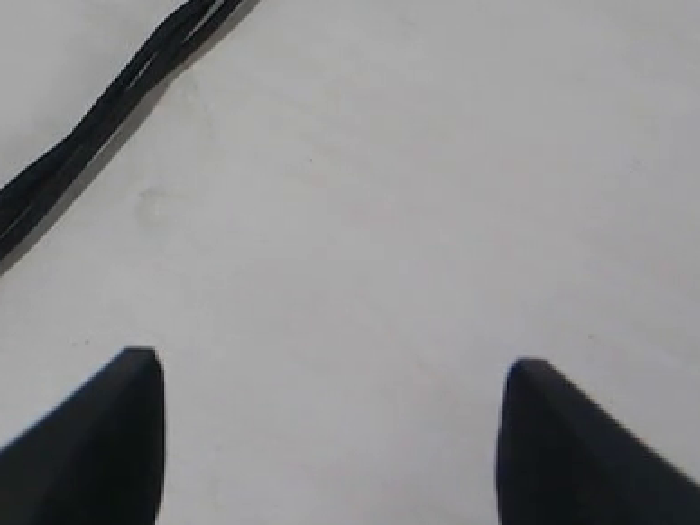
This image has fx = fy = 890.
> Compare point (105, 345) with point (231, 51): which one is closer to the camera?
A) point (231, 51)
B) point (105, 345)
B)
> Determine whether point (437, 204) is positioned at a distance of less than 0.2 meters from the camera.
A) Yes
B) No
B)
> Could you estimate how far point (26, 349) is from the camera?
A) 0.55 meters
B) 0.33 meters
B)
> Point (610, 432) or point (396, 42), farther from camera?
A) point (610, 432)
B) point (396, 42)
B)
